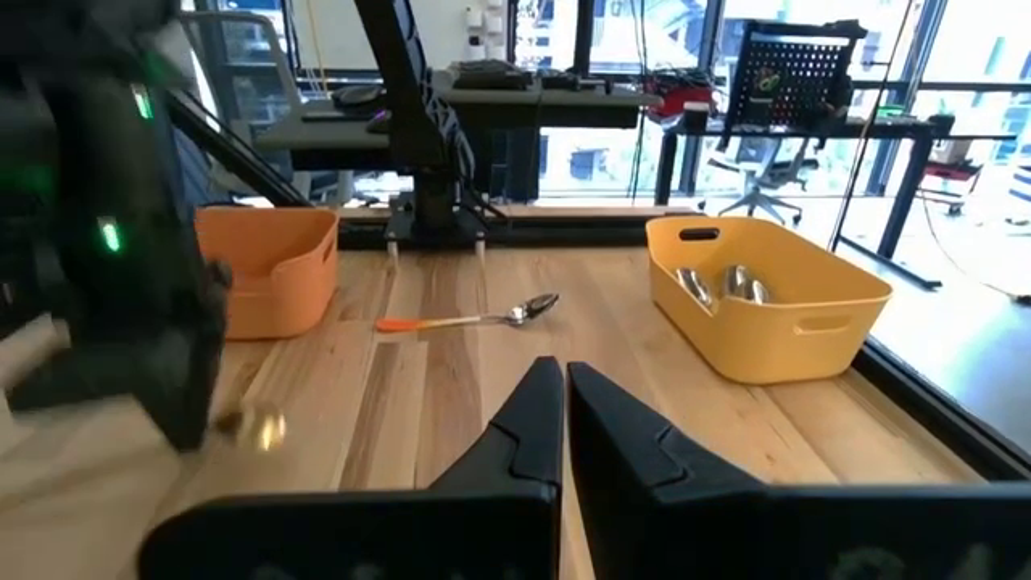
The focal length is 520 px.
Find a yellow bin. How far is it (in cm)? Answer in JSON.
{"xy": [790, 339], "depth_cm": 39.0}
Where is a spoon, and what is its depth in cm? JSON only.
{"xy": [538, 305], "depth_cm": 50.6}
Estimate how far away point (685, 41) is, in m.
3.291
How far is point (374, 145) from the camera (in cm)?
97.5
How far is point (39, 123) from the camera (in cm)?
21.1
